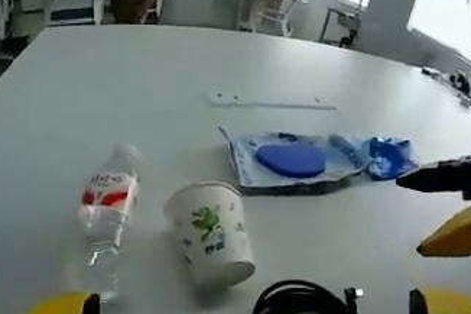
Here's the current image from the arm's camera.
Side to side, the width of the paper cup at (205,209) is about 62mm.
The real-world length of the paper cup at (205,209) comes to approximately 95mm.
